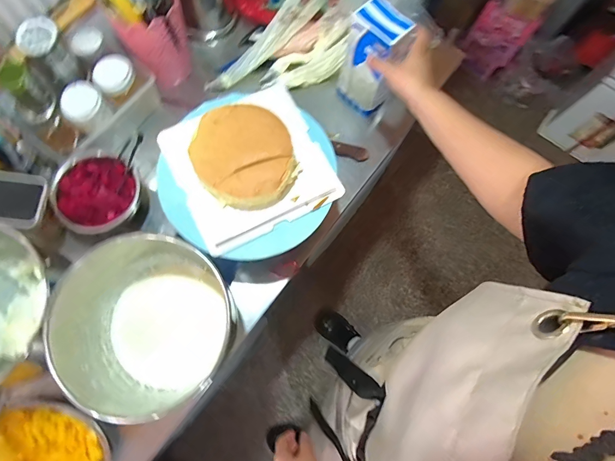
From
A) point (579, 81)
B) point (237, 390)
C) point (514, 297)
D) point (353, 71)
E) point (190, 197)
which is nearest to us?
point (514, 297)

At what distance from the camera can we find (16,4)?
602 mm

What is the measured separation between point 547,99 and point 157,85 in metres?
1.706

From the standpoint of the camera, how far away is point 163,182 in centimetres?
57.2

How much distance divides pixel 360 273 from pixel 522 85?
1.117 metres

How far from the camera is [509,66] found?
167.1 centimetres

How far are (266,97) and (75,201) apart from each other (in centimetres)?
38.6

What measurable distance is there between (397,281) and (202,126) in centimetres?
113.7

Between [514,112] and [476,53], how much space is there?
333 millimetres

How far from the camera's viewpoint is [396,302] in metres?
1.443

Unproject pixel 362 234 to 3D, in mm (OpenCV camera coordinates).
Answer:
(229, 18, 1494)

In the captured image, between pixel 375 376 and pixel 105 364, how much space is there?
40.9 centimetres

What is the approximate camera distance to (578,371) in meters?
0.208

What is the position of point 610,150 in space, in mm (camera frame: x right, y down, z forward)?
(1331, -350, 1626)

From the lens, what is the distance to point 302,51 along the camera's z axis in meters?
0.786

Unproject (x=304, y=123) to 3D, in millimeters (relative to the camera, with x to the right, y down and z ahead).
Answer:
(-6, -186, 620)

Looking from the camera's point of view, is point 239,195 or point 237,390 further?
point 237,390

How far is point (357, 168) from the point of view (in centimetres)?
75.9

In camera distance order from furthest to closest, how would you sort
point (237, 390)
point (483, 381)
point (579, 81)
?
point (579, 81) > point (237, 390) > point (483, 381)

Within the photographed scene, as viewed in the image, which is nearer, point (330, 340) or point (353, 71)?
point (353, 71)

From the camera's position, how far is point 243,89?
0.802 metres

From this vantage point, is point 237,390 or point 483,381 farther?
point 237,390

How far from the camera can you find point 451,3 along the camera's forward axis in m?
1.631
